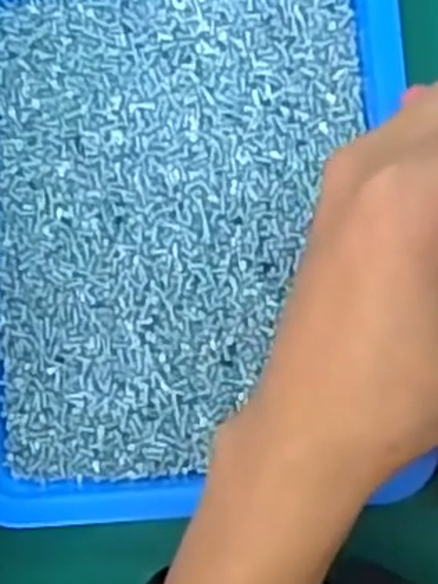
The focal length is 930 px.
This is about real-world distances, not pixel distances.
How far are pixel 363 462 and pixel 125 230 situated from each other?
15.3cm

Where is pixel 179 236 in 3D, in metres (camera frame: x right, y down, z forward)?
(-0.015, -0.021, 0.351)

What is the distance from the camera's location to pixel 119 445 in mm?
344

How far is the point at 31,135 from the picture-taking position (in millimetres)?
361

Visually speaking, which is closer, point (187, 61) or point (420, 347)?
point (420, 347)

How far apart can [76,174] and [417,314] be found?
17.8 cm

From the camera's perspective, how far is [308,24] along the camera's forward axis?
34.9cm

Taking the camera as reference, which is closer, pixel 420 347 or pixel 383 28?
pixel 420 347

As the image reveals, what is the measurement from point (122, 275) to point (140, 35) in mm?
94

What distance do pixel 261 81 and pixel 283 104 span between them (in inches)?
0.49

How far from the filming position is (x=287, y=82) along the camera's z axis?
0.35 meters

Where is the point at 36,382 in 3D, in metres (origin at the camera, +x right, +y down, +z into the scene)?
(-0.069, 0.034, 0.353)

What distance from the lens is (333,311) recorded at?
23.1 centimetres

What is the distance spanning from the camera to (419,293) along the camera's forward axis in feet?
0.72

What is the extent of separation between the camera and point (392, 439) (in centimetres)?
23.3

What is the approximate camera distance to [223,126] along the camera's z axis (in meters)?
0.35

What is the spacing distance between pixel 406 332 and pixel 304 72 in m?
0.16

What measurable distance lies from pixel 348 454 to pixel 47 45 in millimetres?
213

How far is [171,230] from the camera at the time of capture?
1.153 feet

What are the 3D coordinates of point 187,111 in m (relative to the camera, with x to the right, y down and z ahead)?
(-0.012, -0.069, 0.355)

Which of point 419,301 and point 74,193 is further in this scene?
point 74,193
